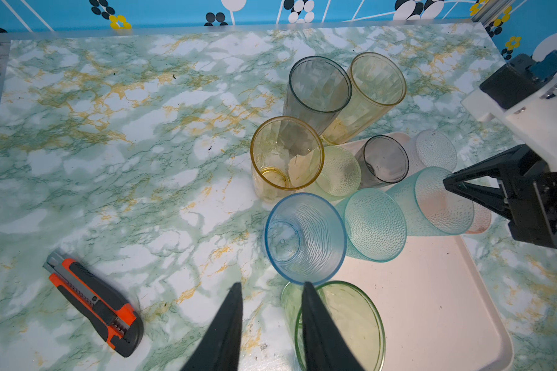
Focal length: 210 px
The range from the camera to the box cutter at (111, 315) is 0.262 meters.
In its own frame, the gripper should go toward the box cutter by 0.198 meters left and 0.179 meters down.
